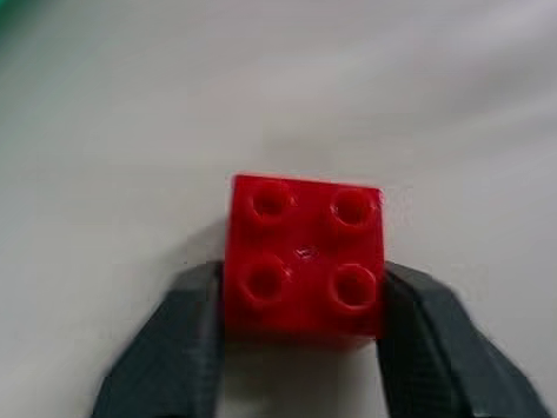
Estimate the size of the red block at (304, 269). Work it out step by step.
Physical size ≈ 3.4 cm
Edges: (298, 342), (312, 182)
Size in pixels = sqrt((312 - 298)^2 + (342 - 182)^2) = 161 px
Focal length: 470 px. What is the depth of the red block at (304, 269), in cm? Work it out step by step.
Depth = focal length * physical size / size in pixels = 470 * 3.4 / 161 = 9.9 cm
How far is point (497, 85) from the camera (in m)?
0.143
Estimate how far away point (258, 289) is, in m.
0.095
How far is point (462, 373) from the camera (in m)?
0.065
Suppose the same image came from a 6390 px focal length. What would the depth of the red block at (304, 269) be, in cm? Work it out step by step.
Depth = focal length * physical size / size in pixels = 6390 * 3.4 / 161 = 134.9 cm
